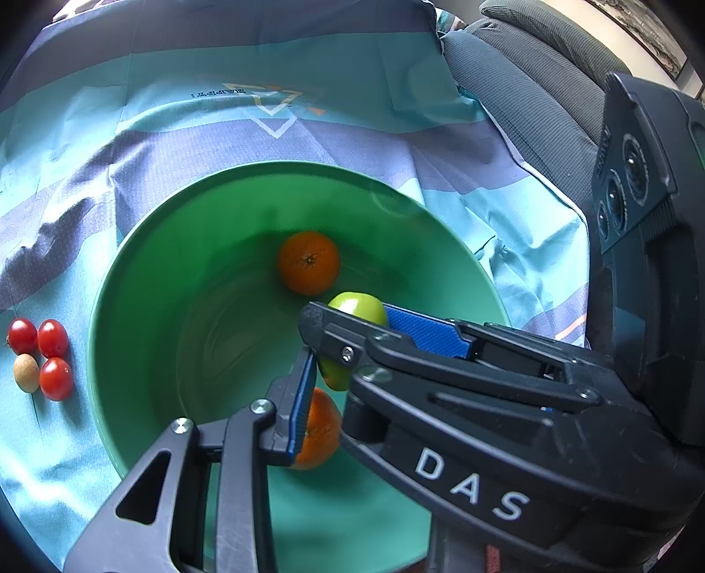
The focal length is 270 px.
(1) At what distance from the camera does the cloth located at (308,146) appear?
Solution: about 293 mm
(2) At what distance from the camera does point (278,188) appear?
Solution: about 152 mm
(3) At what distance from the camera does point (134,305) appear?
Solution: about 90 mm
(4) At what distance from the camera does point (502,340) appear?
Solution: about 101 mm
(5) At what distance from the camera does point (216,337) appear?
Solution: about 148 mm
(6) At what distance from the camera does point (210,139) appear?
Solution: about 237 mm
